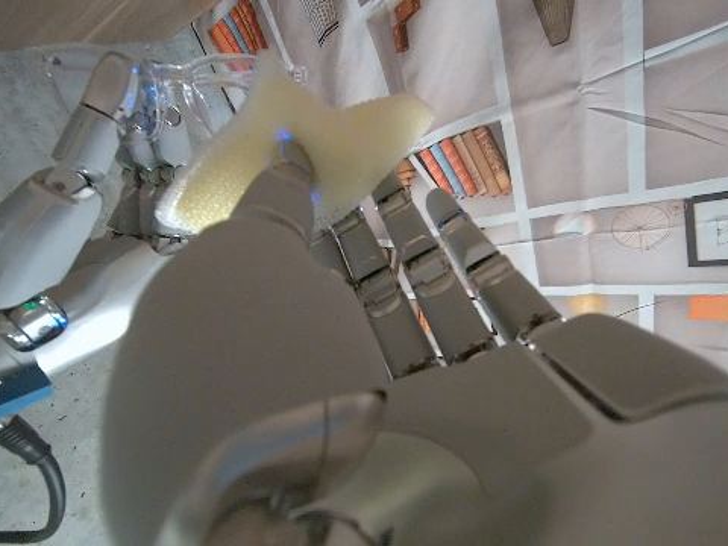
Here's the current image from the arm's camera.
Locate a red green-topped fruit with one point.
Not visible.
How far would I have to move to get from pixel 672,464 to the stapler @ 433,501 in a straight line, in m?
Not in the image.
Estimate depth: pixel 346,164. Measure in m.
About 0.126 m.
